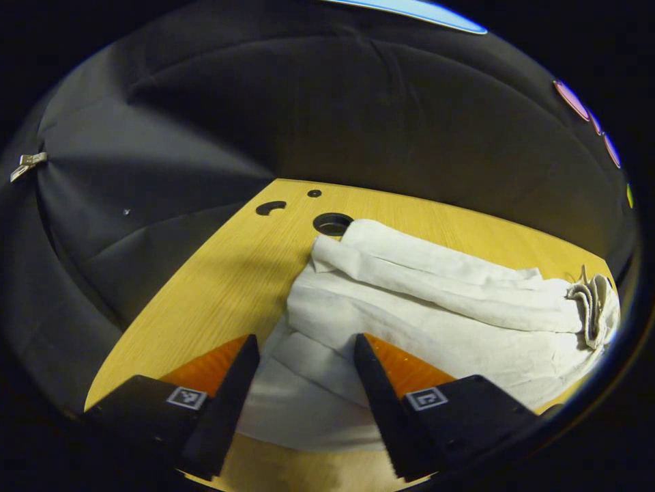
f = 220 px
Please identify which of the spot at pixel column 447, row 178 and the spot at pixel column 234, row 288 is nearest the camera. -> the spot at pixel column 234, row 288
Is the white trousers at column 419, row 307 at a shallower depth than the spot at pixel column 308, row 121? Return a boolean. -> true
The spot at pixel column 227, row 337 and the spot at pixel column 222, row 352: which of them is farther from the lens? -> the spot at pixel column 227, row 337
How far does the camera sit from the spot at pixel column 196, row 311? A rough figure will do. -> 157 mm
